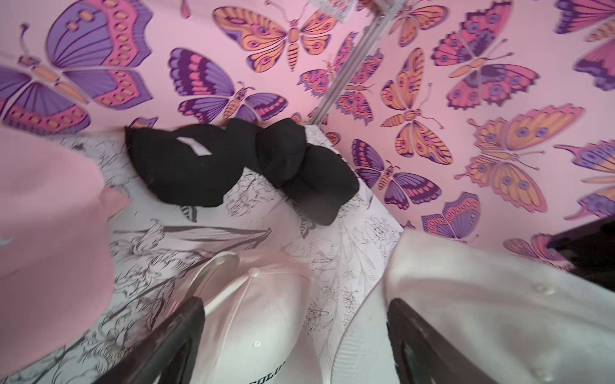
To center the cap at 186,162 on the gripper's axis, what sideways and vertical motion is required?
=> Left 182 millimeters; down 37 millimeters
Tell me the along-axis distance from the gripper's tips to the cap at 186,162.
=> Around 274 millimeters
